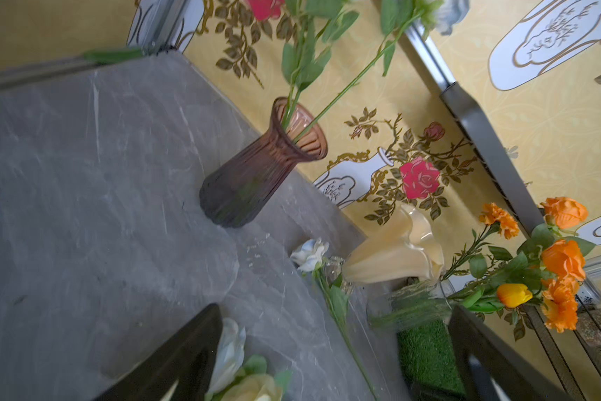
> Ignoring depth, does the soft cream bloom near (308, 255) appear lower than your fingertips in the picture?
No
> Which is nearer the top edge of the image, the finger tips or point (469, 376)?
The finger tips
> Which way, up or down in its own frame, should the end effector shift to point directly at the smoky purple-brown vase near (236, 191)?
Down
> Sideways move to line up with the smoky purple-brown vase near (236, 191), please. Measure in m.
Left by 0.144 m
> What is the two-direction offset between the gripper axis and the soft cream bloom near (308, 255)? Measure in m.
Left by 0.046 m; down by 0.230 m
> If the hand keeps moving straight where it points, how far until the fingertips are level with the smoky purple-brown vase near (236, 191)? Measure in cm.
24.8 cm
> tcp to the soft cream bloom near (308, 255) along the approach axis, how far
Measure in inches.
11.1 in
